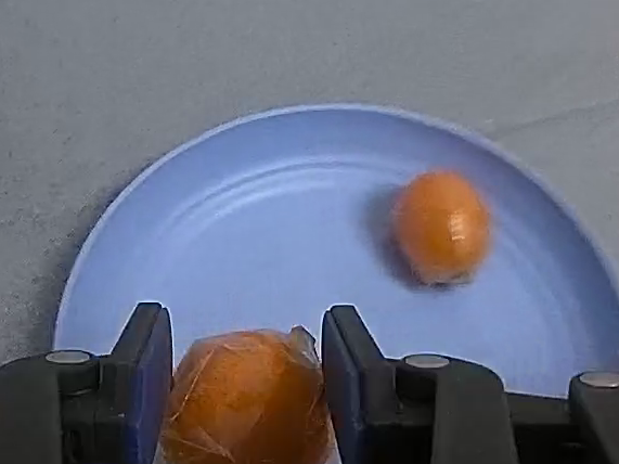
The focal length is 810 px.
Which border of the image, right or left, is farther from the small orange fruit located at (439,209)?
Left.
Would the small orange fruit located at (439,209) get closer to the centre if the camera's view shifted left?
No.
